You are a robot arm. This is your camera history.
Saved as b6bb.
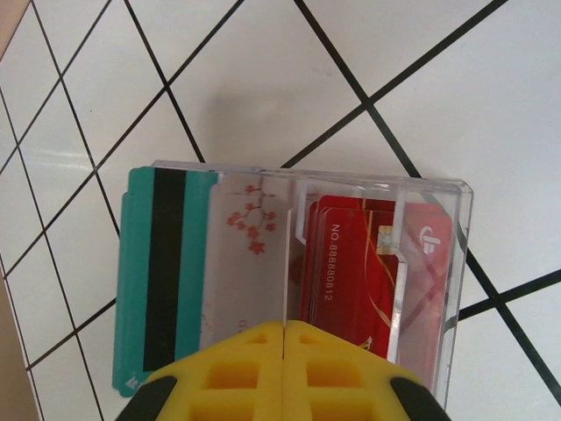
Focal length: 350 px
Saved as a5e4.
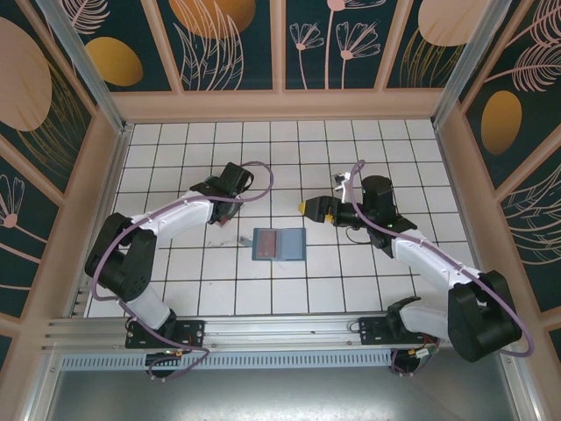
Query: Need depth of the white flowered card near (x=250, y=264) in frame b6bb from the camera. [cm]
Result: 12.8
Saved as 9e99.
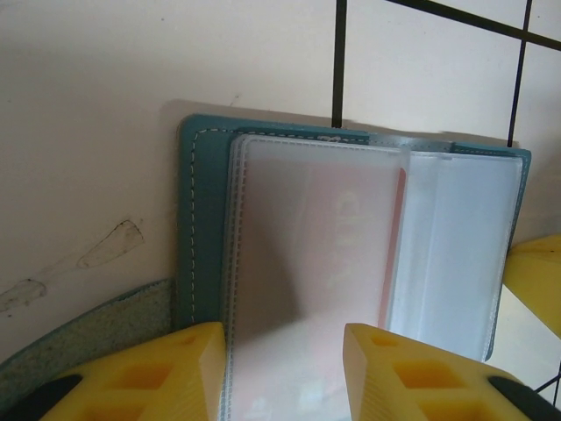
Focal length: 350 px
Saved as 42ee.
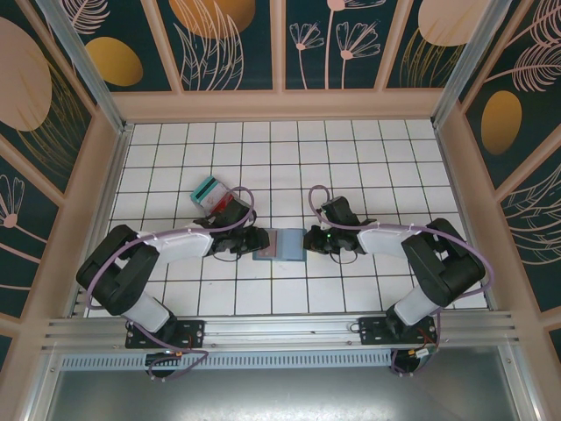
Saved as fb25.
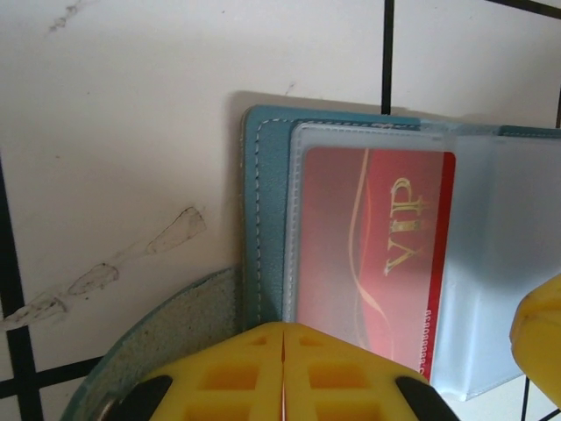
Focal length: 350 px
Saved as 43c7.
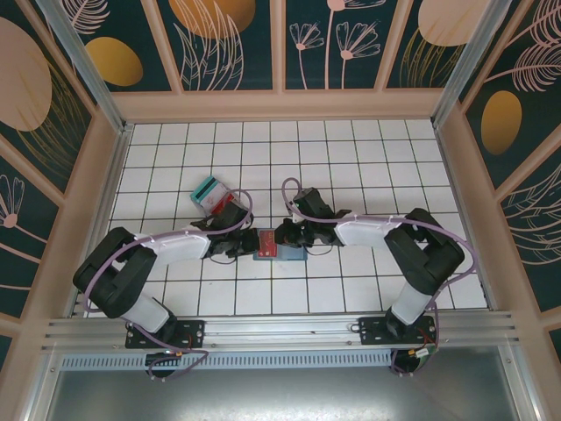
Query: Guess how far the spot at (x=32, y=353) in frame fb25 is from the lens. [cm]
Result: 7.4
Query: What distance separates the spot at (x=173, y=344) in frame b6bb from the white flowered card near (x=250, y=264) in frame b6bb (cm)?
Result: 4.8
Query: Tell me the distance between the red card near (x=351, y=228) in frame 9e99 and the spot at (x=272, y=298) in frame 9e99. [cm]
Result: 3.1
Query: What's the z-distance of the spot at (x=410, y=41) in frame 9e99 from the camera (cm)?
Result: 11.6
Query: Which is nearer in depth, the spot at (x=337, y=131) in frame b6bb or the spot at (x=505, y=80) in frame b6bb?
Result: spot at (x=505, y=80) in frame b6bb
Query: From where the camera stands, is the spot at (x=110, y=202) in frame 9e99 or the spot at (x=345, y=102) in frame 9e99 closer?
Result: spot at (x=110, y=202) in frame 9e99
